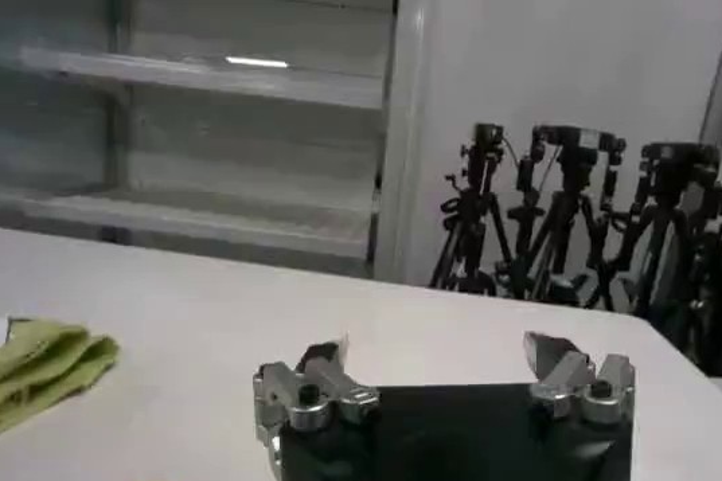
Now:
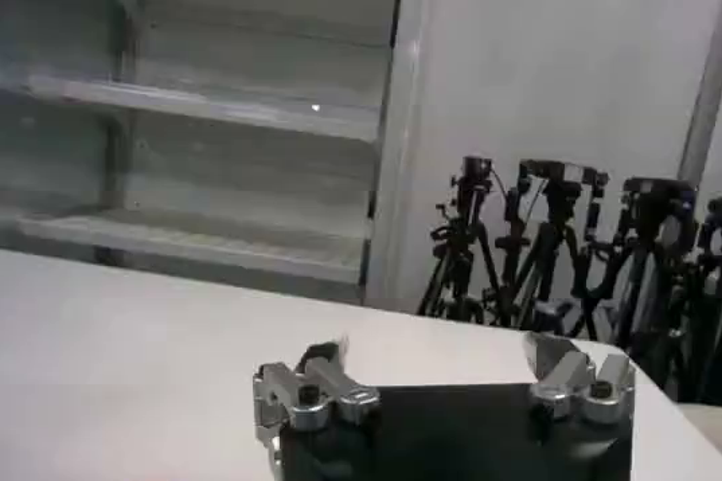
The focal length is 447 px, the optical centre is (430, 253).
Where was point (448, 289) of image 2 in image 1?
[459, 263]
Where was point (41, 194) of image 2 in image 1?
[42, 173]
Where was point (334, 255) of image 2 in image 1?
[341, 230]
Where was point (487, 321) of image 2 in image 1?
[500, 295]
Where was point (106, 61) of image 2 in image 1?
[102, 32]
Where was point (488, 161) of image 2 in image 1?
[499, 128]
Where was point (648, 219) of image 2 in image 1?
[668, 186]
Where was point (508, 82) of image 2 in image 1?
[520, 45]
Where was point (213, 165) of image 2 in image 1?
[215, 140]
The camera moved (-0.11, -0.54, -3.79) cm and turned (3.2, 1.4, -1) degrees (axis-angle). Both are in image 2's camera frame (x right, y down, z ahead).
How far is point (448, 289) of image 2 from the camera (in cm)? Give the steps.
Match in image 1: (459, 263)
Lens distortion: small
Without the rotation = (459, 263) rotated by (-3.2, -1.4, 1) degrees = (448, 288)
Parallax in y = 288 - 289 = -1 px, too small to triangulate
Estimated depth: about 124.1 cm
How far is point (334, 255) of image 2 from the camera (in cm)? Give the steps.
Match in image 1: (341, 230)
Lens distortion: small
Without the rotation = (341, 230) rotated by (-3.2, -1.4, 1) degrees = (330, 253)
Parallax in x = 330 - 334 = -4 px, too small to triangulate
Estimated depth: about 125.8 cm
